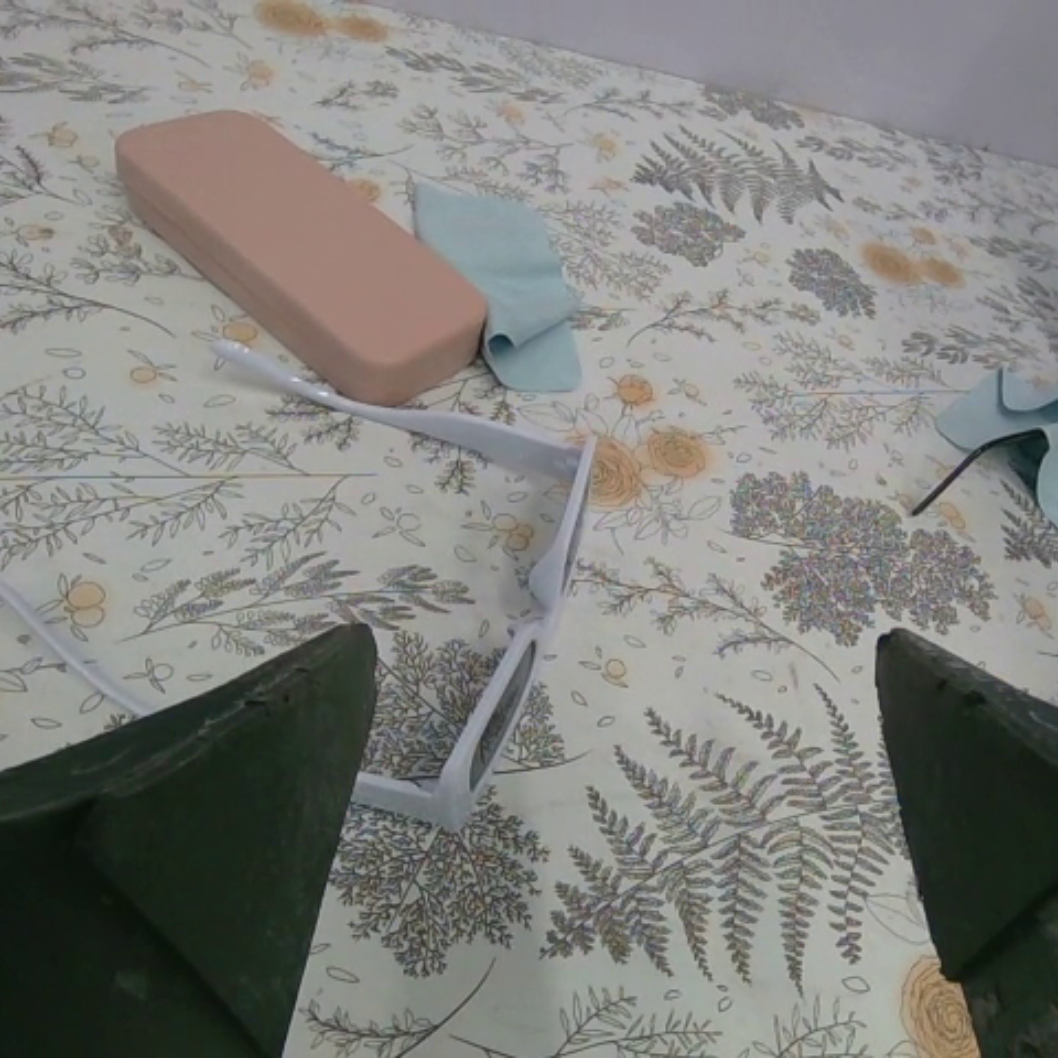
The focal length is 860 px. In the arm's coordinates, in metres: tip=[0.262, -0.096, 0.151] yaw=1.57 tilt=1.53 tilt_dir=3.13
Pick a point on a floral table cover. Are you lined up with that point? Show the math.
Floral table cover: pixel (679, 880)
Spot straight below the gripper: (485, 881)
Gap right in the image ≈ 0.062 m
Gap up in the image ≈ 0.006 m
Image right, in the arm's axes = (cos(yaw), sin(yaw)) = (cos(1.57), sin(1.57)) = (0.001, 1.000)
Image up, in the arm's axes = (-sin(yaw), cos(yaw)) = (-1.000, 0.001)
Move = gap right × image right + gap up × image up = 0.062 × (0.001, 1.000) + 0.006 × (-1.000, 0.001) = (-0.006, 0.062) m
Goal = tip + move = (0.262, -0.096) + (-0.006, 0.062) = (0.256, -0.034) m
Length of the move = √((-0.006)² + 0.062²) = 0.062 m
Lined up (within 0.02 m)? 0.062 ≥ 0.02, so no
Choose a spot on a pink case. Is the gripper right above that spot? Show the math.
Pink case: pixel (292, 243)
Spot straight below the gripper: (485, 881)
Gap right in the image ≈ -0.111 m
Gap up in the image ≈ 0.229 m
Image right, in the arm's axes = (cos(yaw), sin(yaw)) = (cos(1.57), sin(1.57)) = (0.001, 1.000)
Image up, in the arm's axes = (-sin(yaw), cos(yaw)) = (-1.000, 0.001)
Move = gap right × image right + gap up × image up = -0.111 × (0.001, 1.000) + 0.229 × (-1.000, 0.001) = (-0.229, -0.111) m
Goal = tip + move = (0.262, -0.096) + (-0.229, -0.111) = (0.033, -0.207) m
Length of the move = √((-0.229)² + (-0.111)²) = 0.254 m
Lined up (within 0.02 m)? 0.254 ≥ 0.02, so no
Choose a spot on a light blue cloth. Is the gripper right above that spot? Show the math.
Light blue cloth: pixel (492, 241)
Spot straight below the gripper: (485, 881)
Gap right in the image ≈ -0.032 m
Gap up in the image ≈ 0.303 m
Image right, in the arm's axes = (cos(yaw), sin(yaw)) = (cos(1.57), sin(1.57)) = (0.001, 1.000)
Image up, in the arm's axes = (-sin(yaw), cos(yaw)) = (-1.000, 0.001)
Move = gap right × image right + gap up × image up = -0.032 × (0.001, 1.000) + 0.303 × (-1.000, 0.001) = (-0.303, -0.032) m
Goal = tip + move = (0.262, -0.096) + (-0.303, -0.032) = (-0.041, -0.128) m
Length of the move = √((-0.303)² + (-0.032)²) = 0.305 m
Lined up (within 0.02 m)? 0.305 ≥ 0.02, so no
